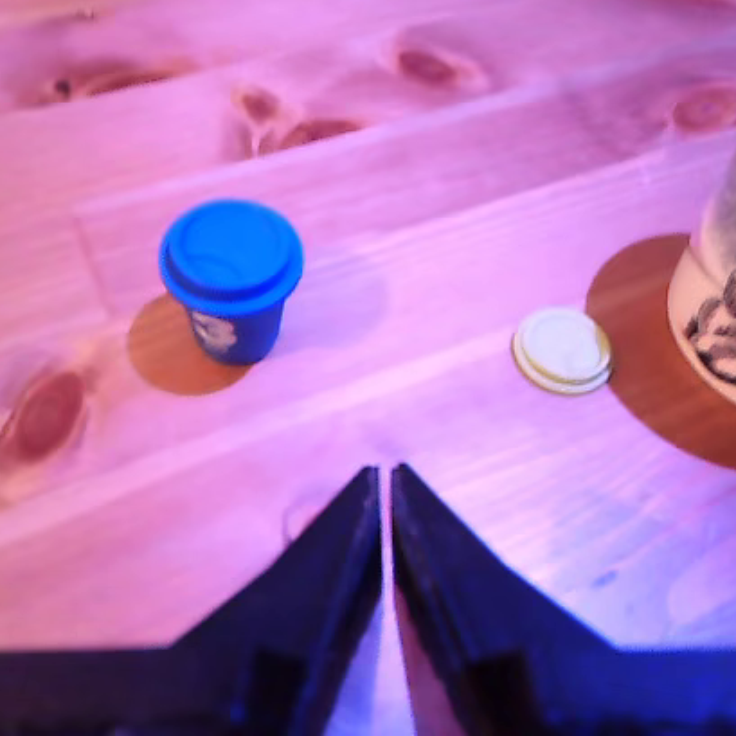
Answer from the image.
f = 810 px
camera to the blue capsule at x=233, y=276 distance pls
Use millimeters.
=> Its depth is about 203 millimeters.
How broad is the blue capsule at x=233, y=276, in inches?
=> About 1.4 inches, judging by the image.
